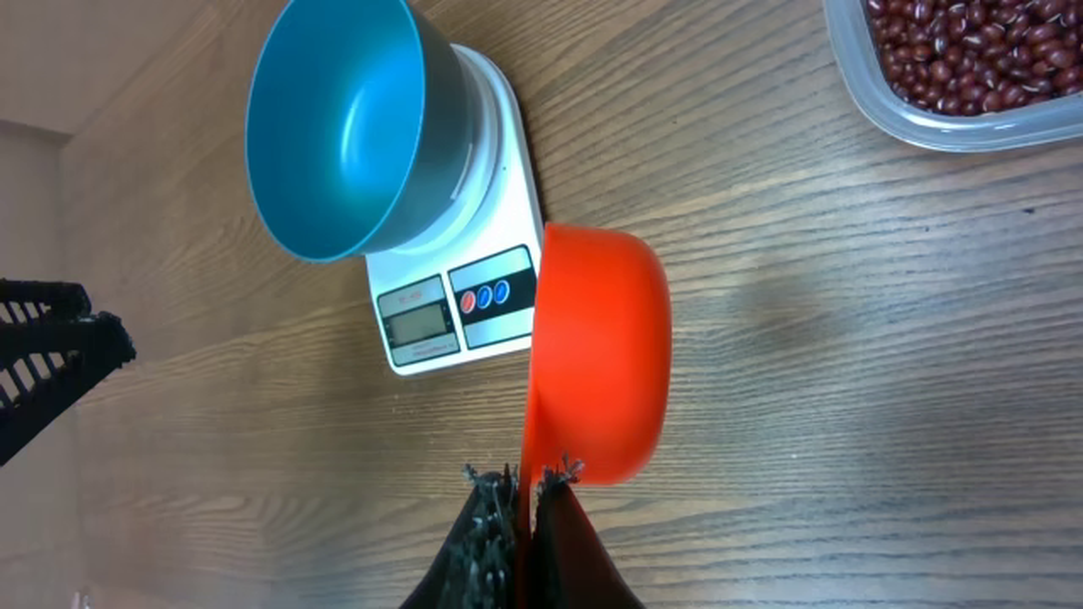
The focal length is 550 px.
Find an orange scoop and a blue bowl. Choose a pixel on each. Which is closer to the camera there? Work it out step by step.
Orange scoop: pixel (603, 332), depth: about 10.6 cm
Blue bowl: pixel (359, 102), depth: about 38.6 cm
Depths: 10.6 < 38.6
Closer: orange scoop
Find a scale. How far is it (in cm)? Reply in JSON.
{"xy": [452, 285], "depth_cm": 37.2}
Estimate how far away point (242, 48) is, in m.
0.558
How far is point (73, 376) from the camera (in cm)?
20.2
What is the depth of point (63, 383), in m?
0.199
